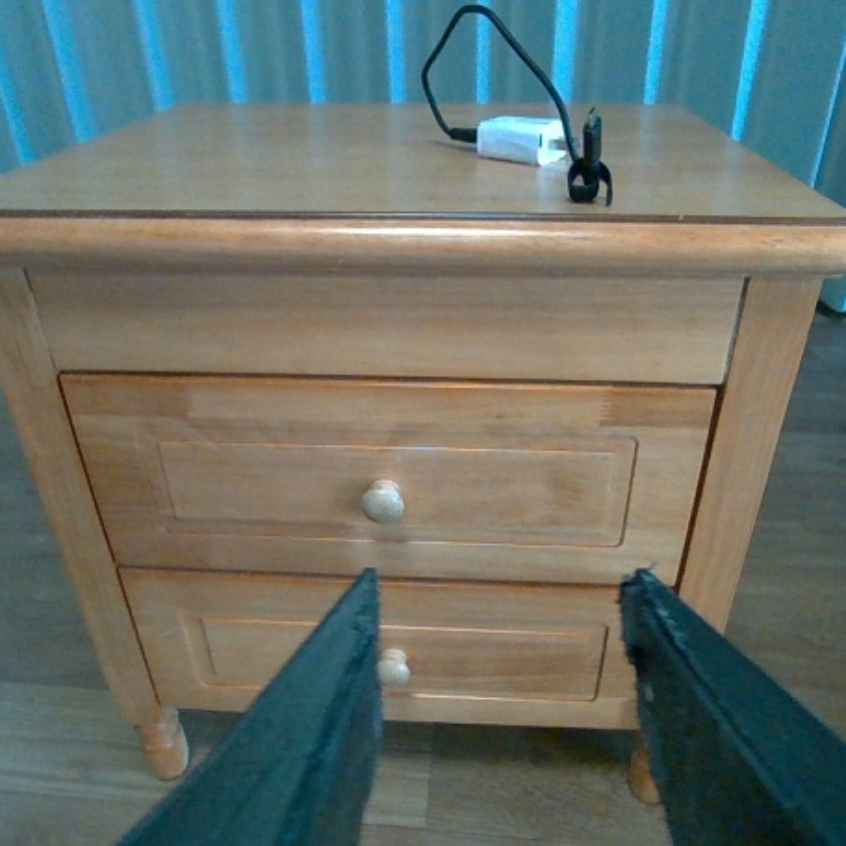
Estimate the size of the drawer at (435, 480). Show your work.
Physical span ≈ 38.1 cm
Endpoints: (87, 472), (694, 487)
Apparent span = sqrt((694 - 87)^2 + (487 - 472)^2) = 607 px
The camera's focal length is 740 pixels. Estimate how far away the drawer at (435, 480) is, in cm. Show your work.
Depth = focal length * physical span / apparent span = 740 * 38.1 / 607 = 46.4 cm
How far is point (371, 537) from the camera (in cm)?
48.4
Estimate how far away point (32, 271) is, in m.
0.40
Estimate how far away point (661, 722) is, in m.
0.09
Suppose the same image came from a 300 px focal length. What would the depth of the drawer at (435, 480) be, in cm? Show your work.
Depth = focal length * physical span / apparent span = 300 * 38.1 / 607 = 18.8 cm
